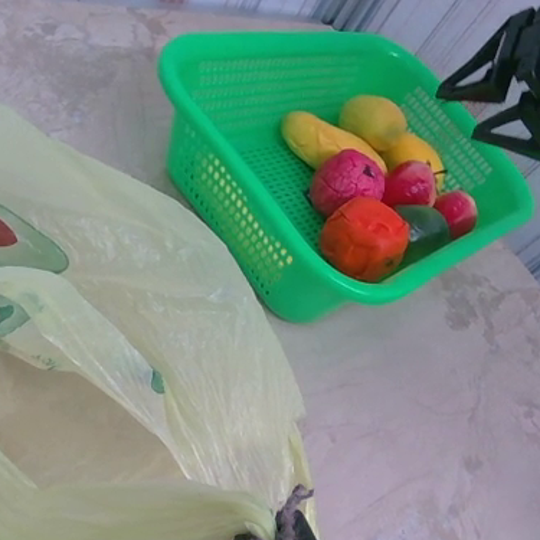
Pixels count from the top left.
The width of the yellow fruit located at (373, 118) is 4.8 cm.
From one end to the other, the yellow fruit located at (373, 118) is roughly 6.8 cm.
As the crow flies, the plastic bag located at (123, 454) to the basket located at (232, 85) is 33.5 cm.
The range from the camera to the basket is 49.2 cm.
